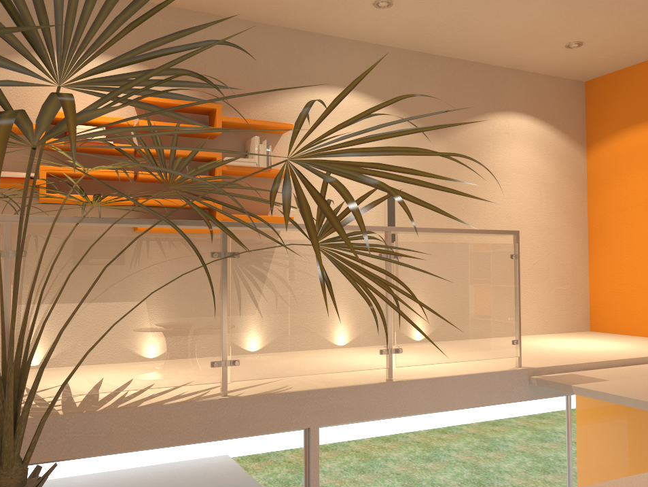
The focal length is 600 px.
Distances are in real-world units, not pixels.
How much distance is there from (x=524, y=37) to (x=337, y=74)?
161 cm

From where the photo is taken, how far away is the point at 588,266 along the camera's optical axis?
628cm

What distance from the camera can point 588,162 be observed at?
6.30 m

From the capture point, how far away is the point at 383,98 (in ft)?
17.2

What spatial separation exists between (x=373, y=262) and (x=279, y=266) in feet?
1.91

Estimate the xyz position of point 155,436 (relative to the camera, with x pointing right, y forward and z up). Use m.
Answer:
(-0.81, 2.87, -0.92)

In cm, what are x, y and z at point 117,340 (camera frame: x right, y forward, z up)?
(-98, 284, -46)

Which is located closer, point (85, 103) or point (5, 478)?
point (5, 478)

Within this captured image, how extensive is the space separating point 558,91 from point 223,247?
4.51 meters

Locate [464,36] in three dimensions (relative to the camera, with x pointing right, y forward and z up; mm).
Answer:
(1184, 5099, 1738)

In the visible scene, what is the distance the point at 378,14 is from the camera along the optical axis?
4.65 m

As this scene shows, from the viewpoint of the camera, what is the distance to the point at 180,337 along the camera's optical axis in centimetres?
297

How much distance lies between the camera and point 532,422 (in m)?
3.97

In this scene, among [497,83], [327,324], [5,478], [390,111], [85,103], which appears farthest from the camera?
[497,83]

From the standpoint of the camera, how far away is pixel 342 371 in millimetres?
3363

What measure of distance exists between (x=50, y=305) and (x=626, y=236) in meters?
5.26

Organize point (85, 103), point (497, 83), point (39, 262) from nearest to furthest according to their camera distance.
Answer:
point (39, 262)
point (85, 103)
point (497, 83)

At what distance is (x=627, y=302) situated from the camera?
19.3 ft

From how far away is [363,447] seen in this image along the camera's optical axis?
341cm

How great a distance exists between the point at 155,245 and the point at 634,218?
4775 mm

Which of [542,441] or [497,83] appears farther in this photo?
[497,83]

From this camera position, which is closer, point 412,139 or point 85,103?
point 85,103

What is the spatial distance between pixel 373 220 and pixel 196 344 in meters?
2.49
